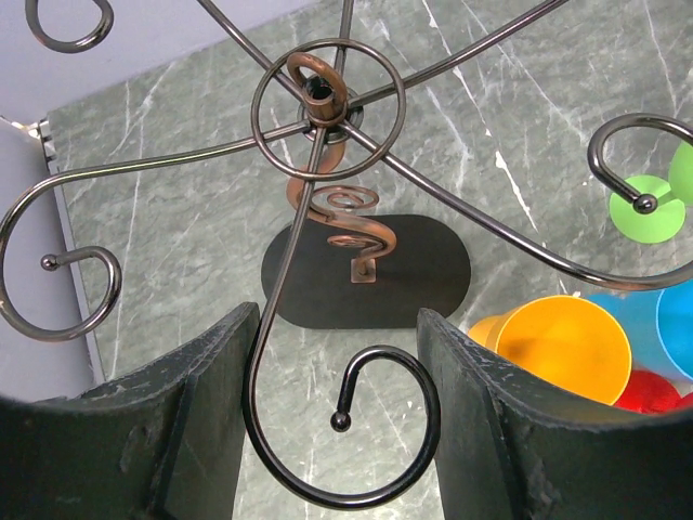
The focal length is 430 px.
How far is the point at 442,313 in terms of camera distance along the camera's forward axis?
43.2 cm

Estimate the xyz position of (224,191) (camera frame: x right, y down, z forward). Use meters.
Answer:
(-0.142, -0.084, 0.498)

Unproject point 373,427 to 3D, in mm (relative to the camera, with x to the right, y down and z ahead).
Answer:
(28, 168, 432)

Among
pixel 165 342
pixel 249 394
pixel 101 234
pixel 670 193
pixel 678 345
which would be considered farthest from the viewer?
pixel 101 234

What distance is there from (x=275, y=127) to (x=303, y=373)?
28.7 cm

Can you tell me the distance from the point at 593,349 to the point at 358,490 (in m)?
0.263

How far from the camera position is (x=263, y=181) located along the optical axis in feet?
1.624

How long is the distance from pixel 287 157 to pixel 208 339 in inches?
16.22

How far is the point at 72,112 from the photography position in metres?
0.542

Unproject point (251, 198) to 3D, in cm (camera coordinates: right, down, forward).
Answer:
(-10.9, -7.4, 49.3)

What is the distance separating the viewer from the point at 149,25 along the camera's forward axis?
48.5cm

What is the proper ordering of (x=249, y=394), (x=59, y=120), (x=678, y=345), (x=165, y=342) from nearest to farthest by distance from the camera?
(x=249, y=394)
(x=678, y=345)
(x=165, y=342)
(x=59, y=120)

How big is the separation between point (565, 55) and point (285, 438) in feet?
1.734

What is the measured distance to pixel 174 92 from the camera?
0.531 metres

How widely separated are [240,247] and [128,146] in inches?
7.93

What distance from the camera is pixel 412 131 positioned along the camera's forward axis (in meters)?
0.487

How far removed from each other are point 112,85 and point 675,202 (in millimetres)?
675

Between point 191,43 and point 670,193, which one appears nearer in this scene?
point 670,193

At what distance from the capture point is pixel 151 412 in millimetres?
66

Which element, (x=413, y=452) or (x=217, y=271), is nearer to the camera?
(x=413, y=452)

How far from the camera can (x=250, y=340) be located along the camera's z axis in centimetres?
13.8

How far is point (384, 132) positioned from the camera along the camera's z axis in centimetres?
49.0
